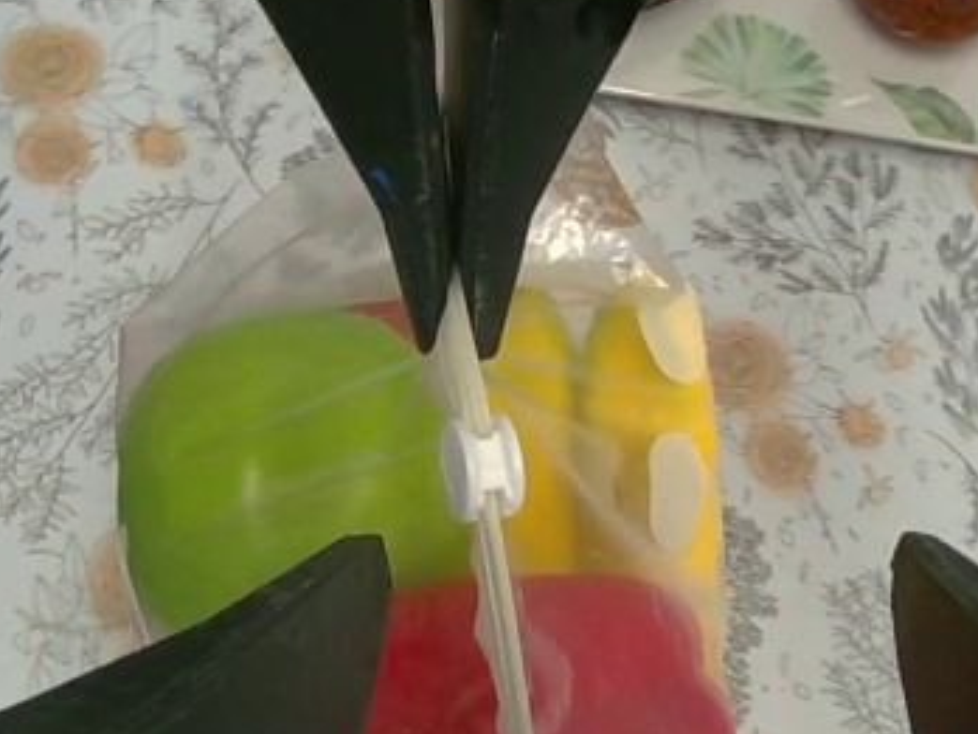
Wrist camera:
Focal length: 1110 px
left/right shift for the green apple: left: 7 cm
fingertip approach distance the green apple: 6 cm
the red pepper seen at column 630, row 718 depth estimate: 21 cm
